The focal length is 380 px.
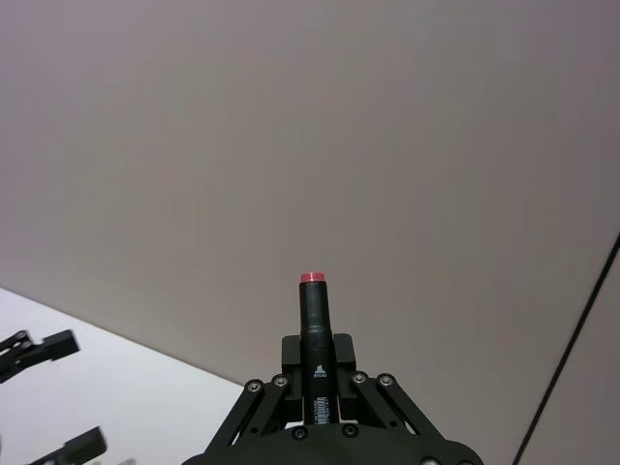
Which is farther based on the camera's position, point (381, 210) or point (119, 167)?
point (119, 167)

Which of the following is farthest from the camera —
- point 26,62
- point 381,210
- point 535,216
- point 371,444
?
point 26,62

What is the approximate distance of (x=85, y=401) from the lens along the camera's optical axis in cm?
43.5

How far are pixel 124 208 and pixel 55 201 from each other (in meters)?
0.118

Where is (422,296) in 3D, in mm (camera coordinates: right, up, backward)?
(99, -55, -329)

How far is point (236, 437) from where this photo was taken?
128 millimetres

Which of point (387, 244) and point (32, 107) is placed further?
point (32, 107)

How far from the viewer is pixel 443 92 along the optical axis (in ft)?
0.862

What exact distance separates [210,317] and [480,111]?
34.7cm

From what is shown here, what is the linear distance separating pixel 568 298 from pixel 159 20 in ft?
1.312

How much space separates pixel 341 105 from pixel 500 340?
23.3cm

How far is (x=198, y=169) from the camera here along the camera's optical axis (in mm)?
369

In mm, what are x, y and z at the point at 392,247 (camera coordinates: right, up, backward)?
(71, -12, -322)

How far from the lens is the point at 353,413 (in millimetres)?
143

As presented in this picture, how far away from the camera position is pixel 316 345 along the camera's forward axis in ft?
0.517

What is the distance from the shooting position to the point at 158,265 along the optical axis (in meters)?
0.445

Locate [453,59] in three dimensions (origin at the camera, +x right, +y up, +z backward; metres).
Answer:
(0.097, 0.116, -0.253)

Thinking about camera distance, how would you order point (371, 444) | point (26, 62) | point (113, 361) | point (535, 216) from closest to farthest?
point (371, 444)
point (535, 216)
point (26, 62)
point (113, 361)

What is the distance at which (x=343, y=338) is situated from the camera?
16.0cm

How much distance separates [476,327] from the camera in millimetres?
321

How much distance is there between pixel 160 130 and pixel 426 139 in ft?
0.819

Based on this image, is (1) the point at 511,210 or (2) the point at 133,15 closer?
(1) the point at 511,210

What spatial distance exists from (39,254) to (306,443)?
576mm
